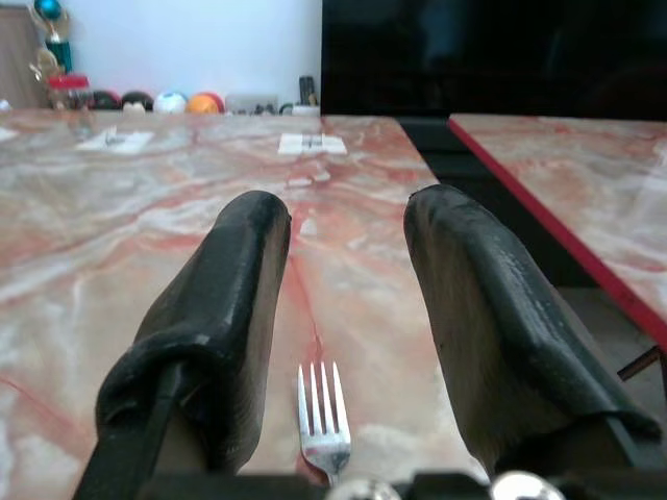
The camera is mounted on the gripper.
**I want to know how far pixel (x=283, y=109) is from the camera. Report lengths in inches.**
52.1 inches

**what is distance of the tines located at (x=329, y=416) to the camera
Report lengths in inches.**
8.3 inches

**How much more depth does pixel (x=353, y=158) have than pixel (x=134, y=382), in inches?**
20.8 inches

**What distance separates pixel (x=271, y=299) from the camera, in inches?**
3.1 inches

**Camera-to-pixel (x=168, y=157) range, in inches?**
22.6 inches

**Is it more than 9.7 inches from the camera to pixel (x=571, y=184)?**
yes

